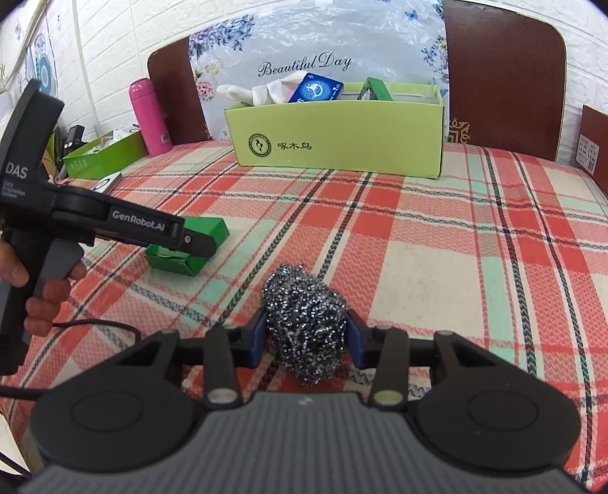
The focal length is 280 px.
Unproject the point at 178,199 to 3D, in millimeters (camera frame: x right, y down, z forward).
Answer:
(-171, -63, 354)

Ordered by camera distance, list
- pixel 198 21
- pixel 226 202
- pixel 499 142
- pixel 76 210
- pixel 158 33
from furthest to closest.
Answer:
1. pixel 158 33
2. pixel 198 21
3. pixel 499 142
4. pixel 226 202
5. pixel 76 210

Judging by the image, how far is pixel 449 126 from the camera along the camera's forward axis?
385 millimetres

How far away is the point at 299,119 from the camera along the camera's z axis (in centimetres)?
31.4

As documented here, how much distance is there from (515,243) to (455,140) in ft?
0.866

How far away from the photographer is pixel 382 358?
7.5 cm

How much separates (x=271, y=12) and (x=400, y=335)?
523mm

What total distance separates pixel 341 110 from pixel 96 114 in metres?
0.926

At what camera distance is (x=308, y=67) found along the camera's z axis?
0.412 meters

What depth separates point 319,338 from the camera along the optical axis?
118 mm

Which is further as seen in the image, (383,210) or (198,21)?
(198,21)

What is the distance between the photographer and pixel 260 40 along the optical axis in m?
0.400

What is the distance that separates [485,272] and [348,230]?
0.123 metres

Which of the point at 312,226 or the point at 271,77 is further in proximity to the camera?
the point at 271,77

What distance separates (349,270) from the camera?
0.209 metres

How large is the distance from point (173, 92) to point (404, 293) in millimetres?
644

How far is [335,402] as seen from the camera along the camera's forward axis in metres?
0.055

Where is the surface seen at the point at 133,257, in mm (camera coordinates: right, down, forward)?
(-182, 12, 263)

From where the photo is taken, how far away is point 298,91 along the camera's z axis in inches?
13.58

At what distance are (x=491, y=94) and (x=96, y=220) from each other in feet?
1.635

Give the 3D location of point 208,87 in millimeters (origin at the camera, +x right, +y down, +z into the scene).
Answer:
(-198, -327, 495)

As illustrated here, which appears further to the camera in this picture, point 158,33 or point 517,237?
point 158,33

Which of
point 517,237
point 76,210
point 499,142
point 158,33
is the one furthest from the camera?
point 158,33
